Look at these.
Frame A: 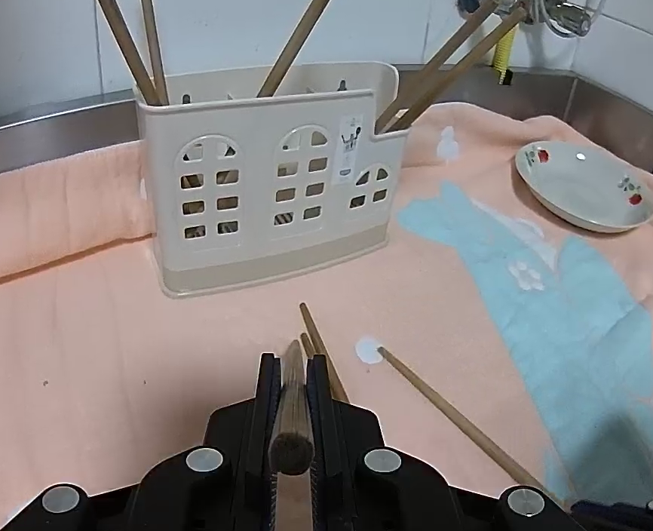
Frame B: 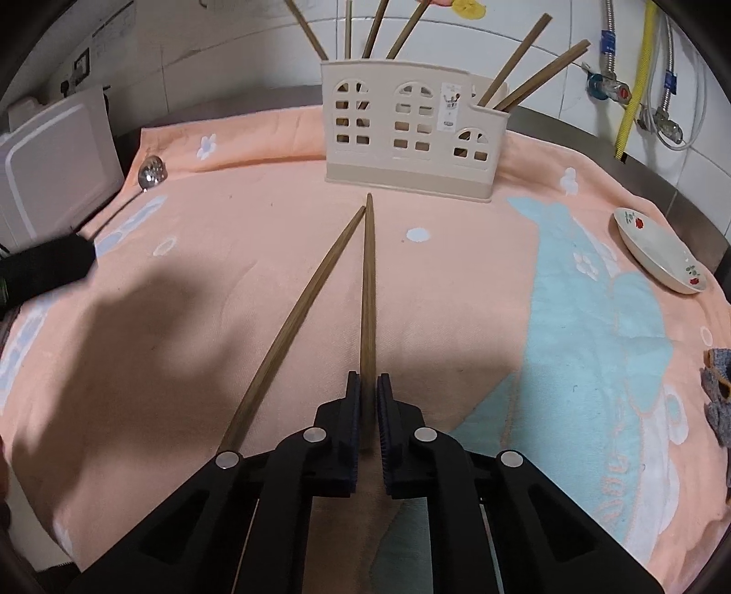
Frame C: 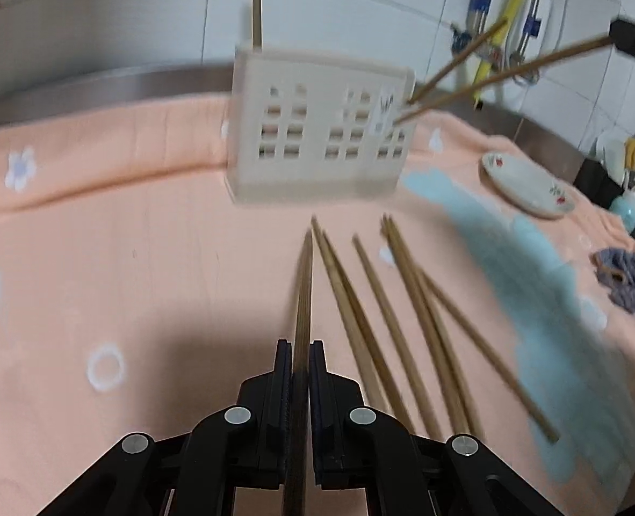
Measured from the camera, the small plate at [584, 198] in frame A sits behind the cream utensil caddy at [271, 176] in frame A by 207 mm.
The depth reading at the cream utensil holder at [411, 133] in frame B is 235 mm.
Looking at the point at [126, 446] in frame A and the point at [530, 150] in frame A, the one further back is the point at [530, 150] in frame A.
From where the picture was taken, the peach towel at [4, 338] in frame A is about 263 mm away.
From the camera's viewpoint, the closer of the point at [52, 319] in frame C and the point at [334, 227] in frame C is the point at [52, 319] in frame C.
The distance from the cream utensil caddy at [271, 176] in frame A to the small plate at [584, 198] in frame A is 406 mm.
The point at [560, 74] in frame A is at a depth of 573 mm.
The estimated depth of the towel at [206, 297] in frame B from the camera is 170 mm.
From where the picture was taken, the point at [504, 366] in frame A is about 303 mm away.
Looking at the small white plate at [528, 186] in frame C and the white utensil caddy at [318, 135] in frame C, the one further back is the small white plate.
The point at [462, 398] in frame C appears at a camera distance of 184 mm.
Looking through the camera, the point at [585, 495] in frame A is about 225 mm away.
